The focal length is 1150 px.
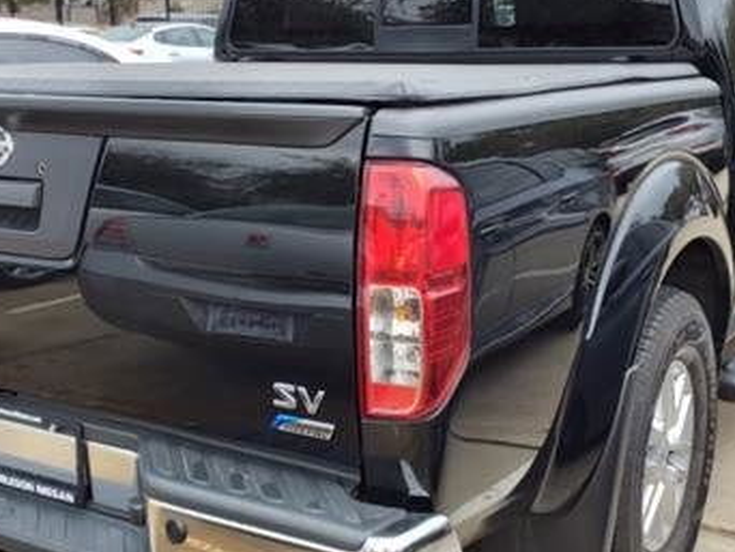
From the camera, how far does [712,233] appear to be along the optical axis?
324 centimetres

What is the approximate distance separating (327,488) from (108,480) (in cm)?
53

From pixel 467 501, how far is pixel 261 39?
2676mm

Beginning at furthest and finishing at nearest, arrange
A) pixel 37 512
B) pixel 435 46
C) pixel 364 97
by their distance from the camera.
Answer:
pixel 435 46
pixel 37 512
pixel 364 97

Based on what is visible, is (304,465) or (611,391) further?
(611,391)

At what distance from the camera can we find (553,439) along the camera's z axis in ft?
8.34

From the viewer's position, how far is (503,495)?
7.92 feet

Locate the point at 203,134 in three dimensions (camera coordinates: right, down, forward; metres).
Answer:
(-0.32, -0.27, 2.20)

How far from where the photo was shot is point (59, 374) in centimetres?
250

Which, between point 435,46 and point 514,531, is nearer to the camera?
point 514,531

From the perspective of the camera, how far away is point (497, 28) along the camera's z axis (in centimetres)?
391

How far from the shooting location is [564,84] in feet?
8.64

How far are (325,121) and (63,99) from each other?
2.07ft

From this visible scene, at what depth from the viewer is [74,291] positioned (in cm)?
238

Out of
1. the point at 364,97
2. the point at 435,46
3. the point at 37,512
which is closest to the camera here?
the point at 364,97

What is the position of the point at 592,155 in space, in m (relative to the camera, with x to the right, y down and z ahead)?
(0.50, -0.27, 2.58)

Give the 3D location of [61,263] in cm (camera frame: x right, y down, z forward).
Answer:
(-64, -3, 238)

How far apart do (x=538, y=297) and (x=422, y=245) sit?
1.41 ft

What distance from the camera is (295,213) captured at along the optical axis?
209cm

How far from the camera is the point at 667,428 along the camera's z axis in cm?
314

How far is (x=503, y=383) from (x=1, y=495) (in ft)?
3.82

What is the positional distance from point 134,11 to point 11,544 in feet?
169

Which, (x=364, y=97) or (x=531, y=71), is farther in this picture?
(x=531, y=71)
